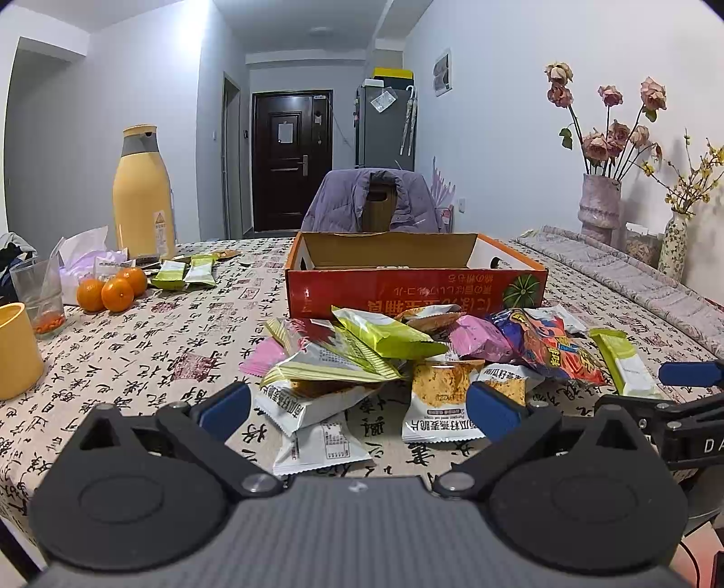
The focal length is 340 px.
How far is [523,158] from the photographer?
132.6 cm

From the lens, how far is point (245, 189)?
4.286 meters

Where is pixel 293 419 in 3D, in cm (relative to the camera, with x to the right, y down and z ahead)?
(-4.1, 7.3, 19.9)

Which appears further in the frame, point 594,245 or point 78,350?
point 594,245

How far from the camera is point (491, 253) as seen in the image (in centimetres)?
53.1

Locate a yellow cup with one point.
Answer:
(16, 353)

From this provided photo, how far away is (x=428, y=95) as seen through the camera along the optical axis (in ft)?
8.098

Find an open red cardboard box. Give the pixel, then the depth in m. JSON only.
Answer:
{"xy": [416, 290], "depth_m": 0.371}

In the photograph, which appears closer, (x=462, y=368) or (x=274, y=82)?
(x=462, y=368)

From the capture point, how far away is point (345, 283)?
14.15 inches

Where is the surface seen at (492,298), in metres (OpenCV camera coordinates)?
(0.160, -0.004, 0.387)

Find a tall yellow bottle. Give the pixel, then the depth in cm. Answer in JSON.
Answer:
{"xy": [143, 195], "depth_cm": 55.9}

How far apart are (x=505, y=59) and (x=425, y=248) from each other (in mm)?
1470

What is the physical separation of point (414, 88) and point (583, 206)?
2.690 metres

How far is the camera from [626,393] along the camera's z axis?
0.732ft

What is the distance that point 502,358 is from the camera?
290 mm

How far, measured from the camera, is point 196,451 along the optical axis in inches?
2.62

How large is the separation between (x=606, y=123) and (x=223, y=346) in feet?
4.036

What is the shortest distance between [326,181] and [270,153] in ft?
11.844

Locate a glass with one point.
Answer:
(39, 294)

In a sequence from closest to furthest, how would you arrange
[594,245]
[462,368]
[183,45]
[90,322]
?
[462,368] → [90,322] → [594,245] → [183,45]

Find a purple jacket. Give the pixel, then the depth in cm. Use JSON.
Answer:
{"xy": [339, 200], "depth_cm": 135.4}
